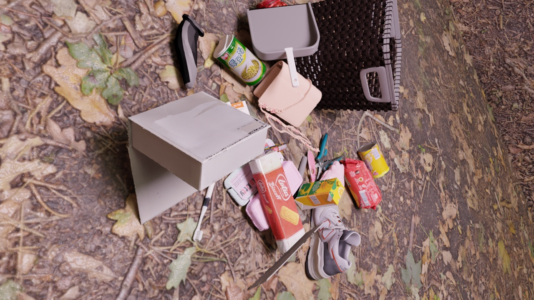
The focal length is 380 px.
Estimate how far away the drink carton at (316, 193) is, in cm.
97.3
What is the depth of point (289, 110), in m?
0.883
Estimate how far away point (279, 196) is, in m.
0.848
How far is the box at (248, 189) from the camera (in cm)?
91.1
